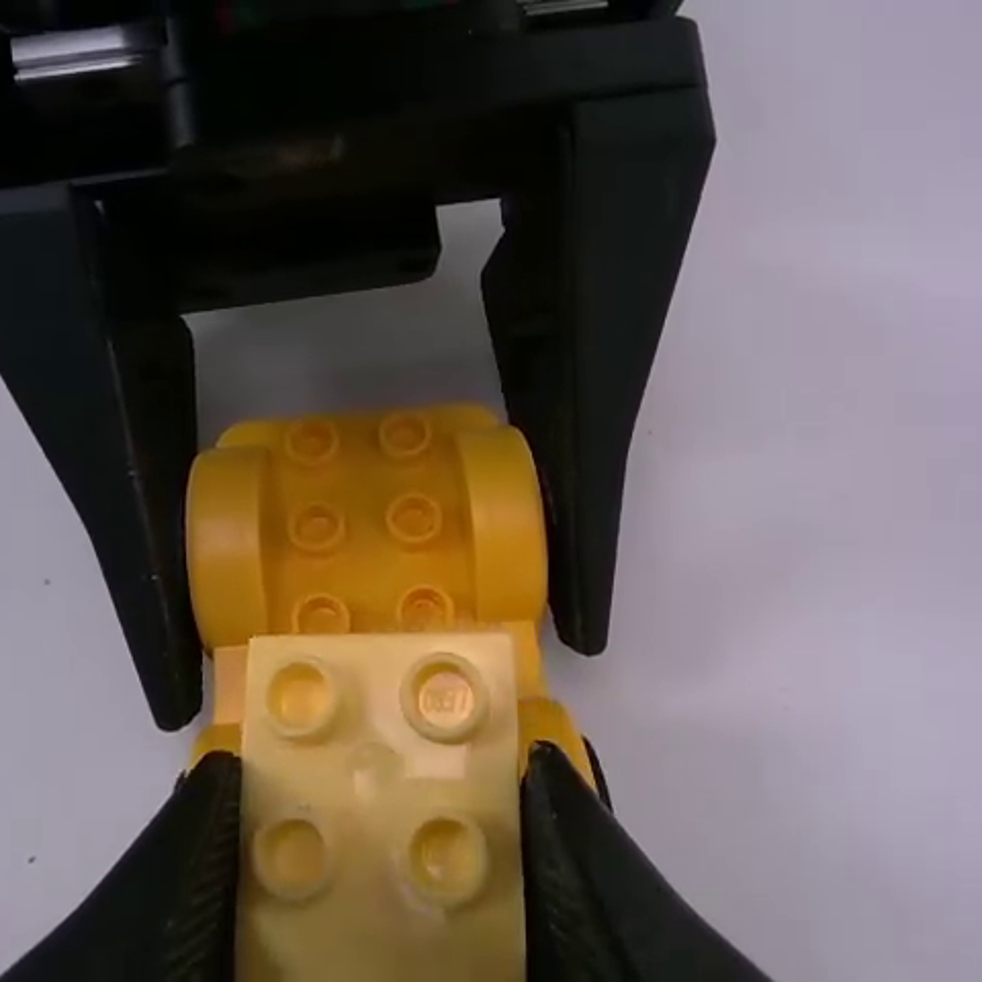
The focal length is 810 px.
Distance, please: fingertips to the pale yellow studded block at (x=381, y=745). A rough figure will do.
Close to 0.01 m.

